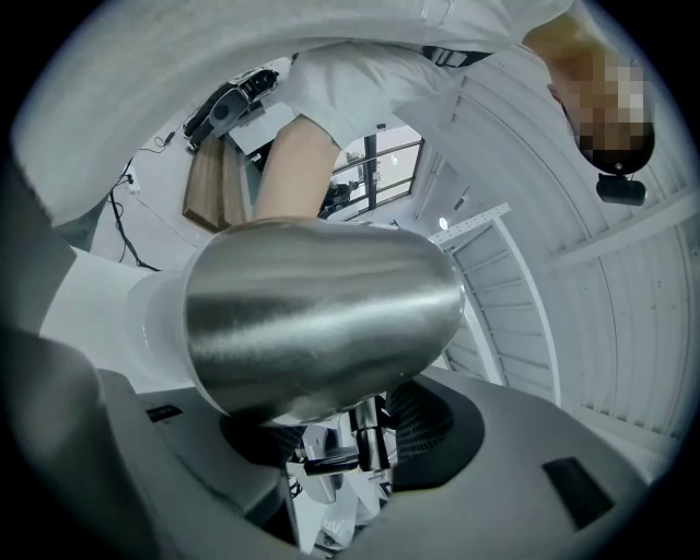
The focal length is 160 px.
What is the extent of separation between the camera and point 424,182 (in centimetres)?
521.0

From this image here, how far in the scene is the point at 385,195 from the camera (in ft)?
19.29

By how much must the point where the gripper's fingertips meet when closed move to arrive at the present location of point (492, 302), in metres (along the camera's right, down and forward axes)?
(0.998, 0.110, 0.823)

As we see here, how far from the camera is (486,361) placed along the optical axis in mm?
543

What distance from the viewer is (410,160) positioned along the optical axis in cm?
448.1

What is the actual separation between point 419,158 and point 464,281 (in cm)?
551.0

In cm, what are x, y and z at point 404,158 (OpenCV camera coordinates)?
(167.7, -377.4, 431.7)

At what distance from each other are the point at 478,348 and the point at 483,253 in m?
0.61

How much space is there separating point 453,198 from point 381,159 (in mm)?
2560

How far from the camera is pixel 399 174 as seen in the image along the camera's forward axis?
16.472ft

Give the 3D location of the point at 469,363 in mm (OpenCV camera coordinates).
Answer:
(670, 476, 744)

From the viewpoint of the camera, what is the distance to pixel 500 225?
25.04 inches

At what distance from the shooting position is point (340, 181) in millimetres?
4327

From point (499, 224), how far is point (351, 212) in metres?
5.95

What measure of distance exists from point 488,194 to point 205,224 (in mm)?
2793

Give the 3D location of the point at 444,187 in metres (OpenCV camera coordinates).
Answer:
(3.072, -2.984, 4.530)

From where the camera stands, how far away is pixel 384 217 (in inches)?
264.01

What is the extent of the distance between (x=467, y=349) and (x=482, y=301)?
0.54m

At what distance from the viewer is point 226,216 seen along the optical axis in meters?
1.28
